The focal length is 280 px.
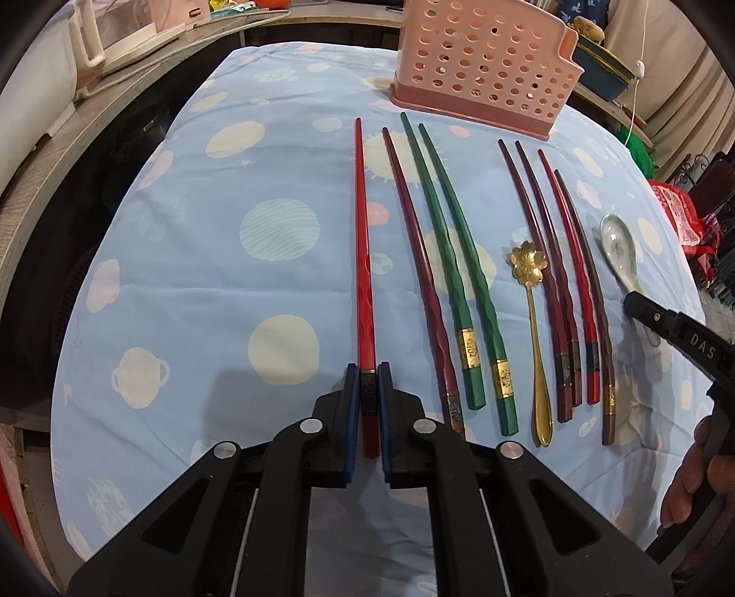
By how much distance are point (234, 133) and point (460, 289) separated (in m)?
0.220

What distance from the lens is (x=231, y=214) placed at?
157 millimetres

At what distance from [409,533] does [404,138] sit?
260mm

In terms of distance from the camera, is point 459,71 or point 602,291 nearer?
point 602,291

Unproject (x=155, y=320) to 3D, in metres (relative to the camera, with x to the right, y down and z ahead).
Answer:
(-0.119, 0.013, 0.126)

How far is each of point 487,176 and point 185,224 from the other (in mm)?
221

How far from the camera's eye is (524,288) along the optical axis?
0.154 metres

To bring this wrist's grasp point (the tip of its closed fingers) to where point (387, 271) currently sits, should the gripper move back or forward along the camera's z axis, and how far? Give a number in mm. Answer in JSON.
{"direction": "forward", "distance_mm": 19}

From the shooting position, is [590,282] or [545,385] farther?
[590,282]

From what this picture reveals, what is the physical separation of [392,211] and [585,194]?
21.0 cm

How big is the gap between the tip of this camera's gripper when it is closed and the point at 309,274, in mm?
57

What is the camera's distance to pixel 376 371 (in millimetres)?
126

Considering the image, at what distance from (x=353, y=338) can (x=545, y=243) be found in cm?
15.1

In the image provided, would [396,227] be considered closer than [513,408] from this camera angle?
No

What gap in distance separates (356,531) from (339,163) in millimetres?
218

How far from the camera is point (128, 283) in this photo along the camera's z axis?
0.133 metres

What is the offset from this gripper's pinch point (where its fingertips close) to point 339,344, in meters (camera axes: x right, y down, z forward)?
(-0.013, -0.013, 0.000)

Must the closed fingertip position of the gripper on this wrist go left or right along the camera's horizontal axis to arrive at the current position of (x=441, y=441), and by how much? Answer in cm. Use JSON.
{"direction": "right", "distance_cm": 2.0}

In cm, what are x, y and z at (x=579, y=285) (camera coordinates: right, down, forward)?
(14.9, -0.8, 15.9)

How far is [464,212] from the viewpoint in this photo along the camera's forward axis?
173mm

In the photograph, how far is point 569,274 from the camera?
16.2 cm

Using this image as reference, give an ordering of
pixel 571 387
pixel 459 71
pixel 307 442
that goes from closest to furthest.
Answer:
pixel 307 442 → pixel 571 387 → pixel 459 71

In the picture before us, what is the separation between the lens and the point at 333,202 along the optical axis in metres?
0.166

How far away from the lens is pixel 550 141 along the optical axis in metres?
0.237

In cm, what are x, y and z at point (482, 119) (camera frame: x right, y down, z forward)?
(11.6, -18.1, 22.7)

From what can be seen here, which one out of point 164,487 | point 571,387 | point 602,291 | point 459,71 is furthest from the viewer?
point 459,71

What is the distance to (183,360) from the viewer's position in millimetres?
120
